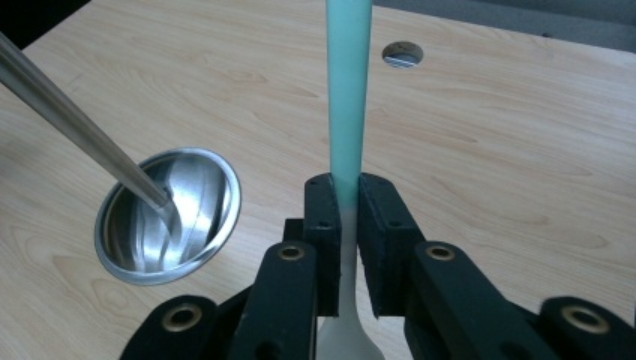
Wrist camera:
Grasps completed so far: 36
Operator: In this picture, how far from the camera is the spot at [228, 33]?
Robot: 466mm.
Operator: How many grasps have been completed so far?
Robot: 36 grasps
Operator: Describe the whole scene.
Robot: Two black gripper fingers pinch a long utensil that is teal at the top and whitish lower down. To the left is a shiny metal ladle with a round bowl and a long handle. The surface behind them is light wood-grain, with a round hole near its far edge.
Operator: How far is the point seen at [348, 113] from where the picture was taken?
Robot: 86mm.
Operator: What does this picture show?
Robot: A black robotic gripper holds a long utensil with a teal and whitish handle above a light wood-grain table, with a shiny metal ladle to the left.
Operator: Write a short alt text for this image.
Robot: Gripper holding a teal-handled utensil beside a metal ladle
